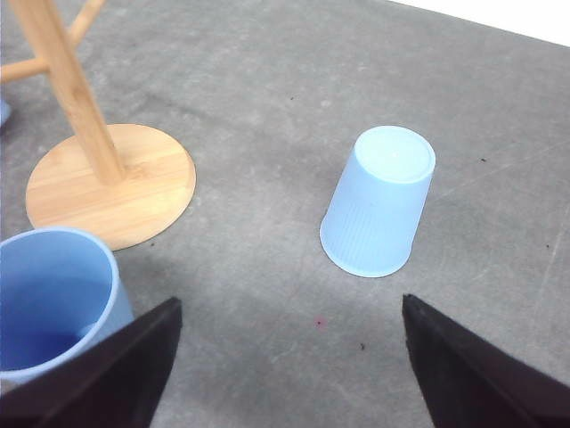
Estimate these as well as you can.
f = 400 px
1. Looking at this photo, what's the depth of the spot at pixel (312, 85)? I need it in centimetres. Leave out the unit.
49.5
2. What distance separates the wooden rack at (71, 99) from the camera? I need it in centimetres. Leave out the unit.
28.7
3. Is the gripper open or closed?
The gripper is open.
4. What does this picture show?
A gripper with dark fingers is over a grey surface holding two light-blue cups and a wooden stand with a round base.
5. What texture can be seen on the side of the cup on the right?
Fine vertical ridges
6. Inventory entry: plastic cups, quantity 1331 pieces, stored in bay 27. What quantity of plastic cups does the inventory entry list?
The entry lists 1331 pieces.
